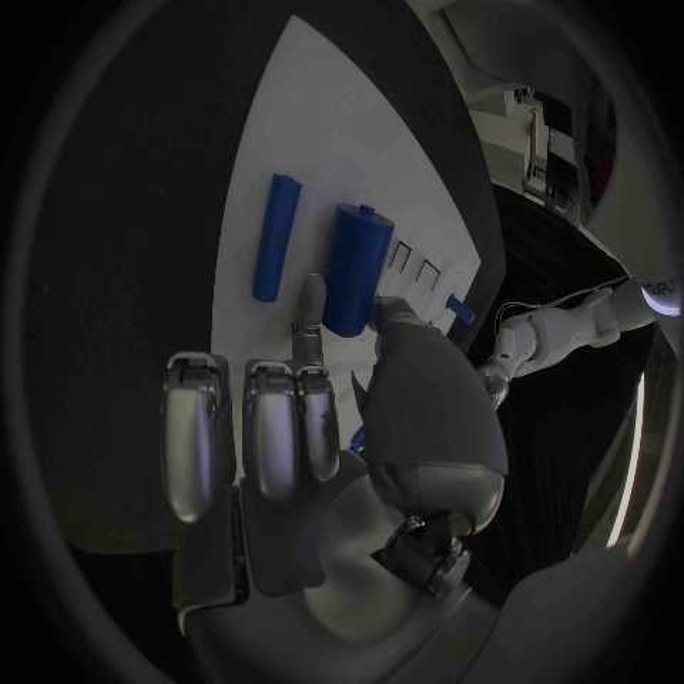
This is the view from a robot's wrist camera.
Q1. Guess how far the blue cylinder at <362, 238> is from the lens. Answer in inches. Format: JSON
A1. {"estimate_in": 3.9}

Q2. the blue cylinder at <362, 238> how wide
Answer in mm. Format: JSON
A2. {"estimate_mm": 32}

